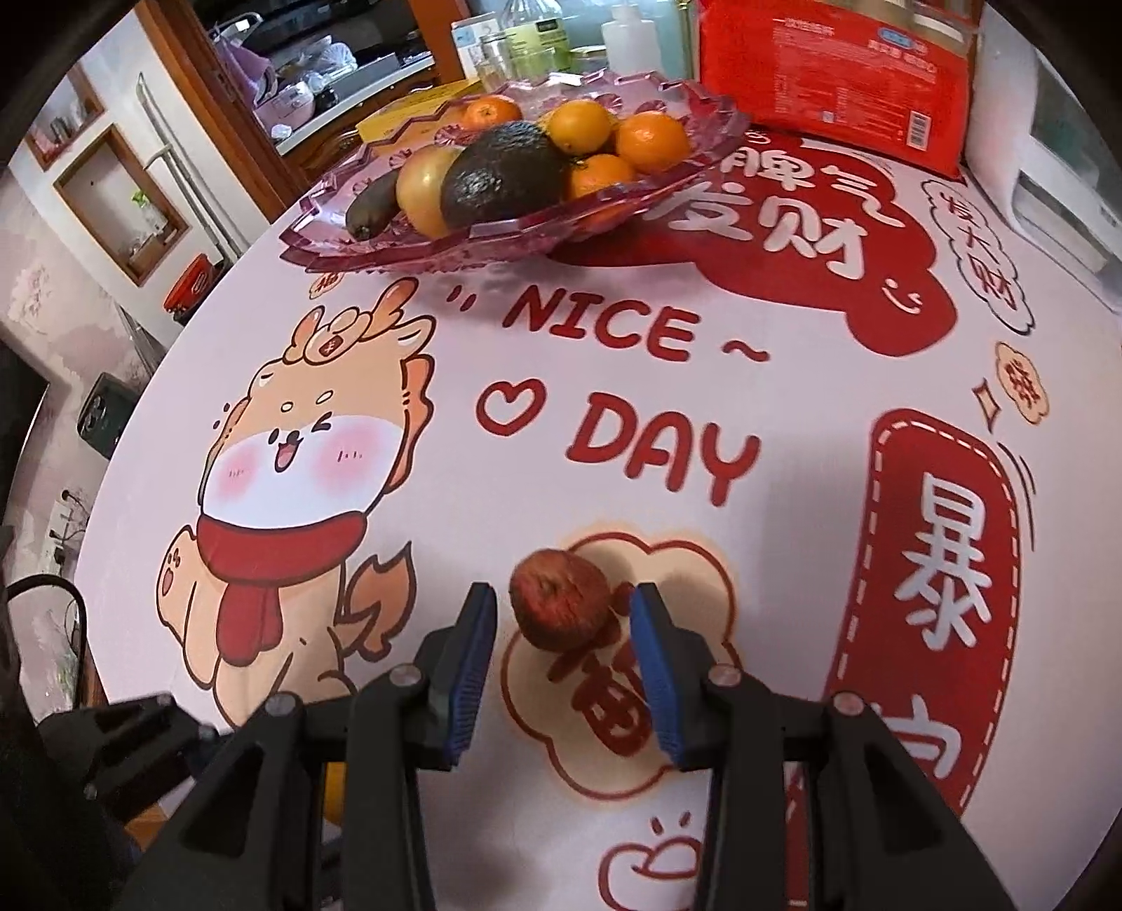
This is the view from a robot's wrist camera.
Is the wrinkled red fruit seen at (559,596) narrower than a width of 0.06 m? (yes/no)
Answer:
yes
In the wrist camera's frame, what's the left/right, up/down and forward/back translation from the avocado seen at (512,172) to the orange seen at (652,140)? Use m.
Answer:
right 0.068 m, then up 0.032 m, then forward 0.006 m
Moving the wrinkled red fruit seen at (559,596) toward the orange seen at (652,140): up or down, as seen in the picture?
Answer:
up
